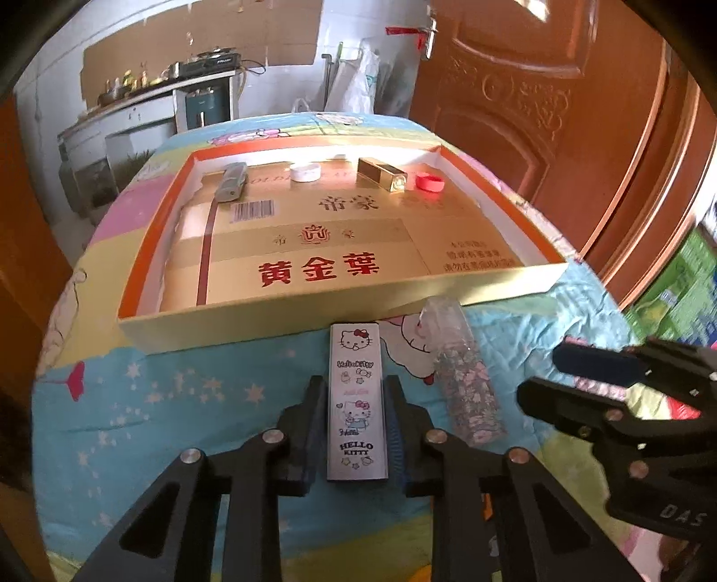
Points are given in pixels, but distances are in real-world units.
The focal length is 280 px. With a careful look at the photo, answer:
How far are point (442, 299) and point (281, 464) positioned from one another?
4.63 inches

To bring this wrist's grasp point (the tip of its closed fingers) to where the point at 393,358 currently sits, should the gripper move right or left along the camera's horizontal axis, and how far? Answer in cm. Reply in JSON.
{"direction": "right", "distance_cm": 2.0}

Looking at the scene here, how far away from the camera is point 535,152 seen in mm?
461

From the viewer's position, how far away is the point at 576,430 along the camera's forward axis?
0.072 metres

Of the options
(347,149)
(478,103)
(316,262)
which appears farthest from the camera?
(478,103)

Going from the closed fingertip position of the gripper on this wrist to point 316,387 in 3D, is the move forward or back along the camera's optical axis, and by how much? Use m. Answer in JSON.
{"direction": "back", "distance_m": 0.021}

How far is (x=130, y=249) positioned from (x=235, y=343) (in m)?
0.144

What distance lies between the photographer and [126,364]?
113mm

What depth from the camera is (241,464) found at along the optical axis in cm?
6.4

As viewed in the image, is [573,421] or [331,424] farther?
[331,424]

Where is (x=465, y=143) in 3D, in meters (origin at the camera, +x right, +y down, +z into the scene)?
(0.331, -0.516, 0.671)

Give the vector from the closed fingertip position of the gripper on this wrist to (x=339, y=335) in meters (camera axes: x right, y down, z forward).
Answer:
(-0.008, -0.024, 0.004)

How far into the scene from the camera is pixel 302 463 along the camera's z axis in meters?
0.071

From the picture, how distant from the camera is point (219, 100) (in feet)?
3.491

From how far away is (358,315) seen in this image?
14.4 cm

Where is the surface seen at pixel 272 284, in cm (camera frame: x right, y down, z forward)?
(-5.0, -1.7, 15.9)

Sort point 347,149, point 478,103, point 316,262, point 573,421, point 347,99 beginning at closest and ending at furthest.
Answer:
point 573,421 < point 316,262 < point 347,149 < point 478,103 < point 347,99

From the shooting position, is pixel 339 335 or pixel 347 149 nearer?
pixel 339 335

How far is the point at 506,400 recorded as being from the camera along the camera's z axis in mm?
131

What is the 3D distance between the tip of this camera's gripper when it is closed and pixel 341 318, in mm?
35

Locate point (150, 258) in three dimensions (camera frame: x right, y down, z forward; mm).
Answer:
(-131, -34, 137)

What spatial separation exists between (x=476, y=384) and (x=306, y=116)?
555mm

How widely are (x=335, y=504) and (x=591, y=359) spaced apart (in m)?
0.145

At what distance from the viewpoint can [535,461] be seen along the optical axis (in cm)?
6.0

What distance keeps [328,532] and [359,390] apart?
0.217 feet

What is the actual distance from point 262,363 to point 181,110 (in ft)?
5.608

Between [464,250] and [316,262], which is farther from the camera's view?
[464,250]
